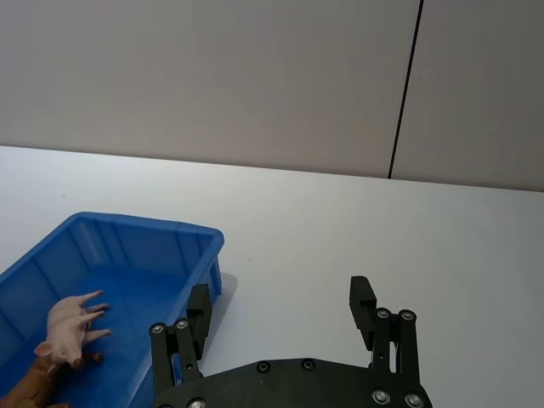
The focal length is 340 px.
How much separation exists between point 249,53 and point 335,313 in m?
0.36

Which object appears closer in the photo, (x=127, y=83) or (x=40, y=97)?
(x=127, y=83)

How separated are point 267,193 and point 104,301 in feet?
0.85

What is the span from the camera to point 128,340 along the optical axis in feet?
1.02

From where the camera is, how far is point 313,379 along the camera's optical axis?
0.352 ft

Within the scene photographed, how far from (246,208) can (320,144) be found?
162mm

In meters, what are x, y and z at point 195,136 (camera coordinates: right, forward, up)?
(-0.129, 0.571, 0.116)

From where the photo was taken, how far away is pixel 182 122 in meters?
0.56

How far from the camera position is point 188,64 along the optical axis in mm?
500

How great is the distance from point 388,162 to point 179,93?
34.8 centimetres

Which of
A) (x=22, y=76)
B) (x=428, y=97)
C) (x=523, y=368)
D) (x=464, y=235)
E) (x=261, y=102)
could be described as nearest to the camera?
(x=523, y=368)

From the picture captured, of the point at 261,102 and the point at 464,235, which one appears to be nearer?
the point at 464,235

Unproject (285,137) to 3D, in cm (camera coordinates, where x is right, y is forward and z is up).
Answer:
(2.4, 53.8, 10.8)

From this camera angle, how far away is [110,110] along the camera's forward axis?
1.881ft

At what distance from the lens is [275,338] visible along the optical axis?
313 mm

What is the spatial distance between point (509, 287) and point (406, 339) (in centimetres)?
28.9

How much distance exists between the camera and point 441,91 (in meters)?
0.45

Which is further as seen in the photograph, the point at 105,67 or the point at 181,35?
the point at 105,67

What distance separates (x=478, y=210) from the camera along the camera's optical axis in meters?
0.45

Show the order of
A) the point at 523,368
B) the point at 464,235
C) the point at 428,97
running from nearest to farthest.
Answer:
the point at 523,368, the point at 464,235, the point at 428,97

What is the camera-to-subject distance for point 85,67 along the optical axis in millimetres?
533

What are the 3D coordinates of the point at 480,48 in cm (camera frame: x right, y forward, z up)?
(25.7, 40.6, 19.1)

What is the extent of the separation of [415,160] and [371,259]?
20.8cm
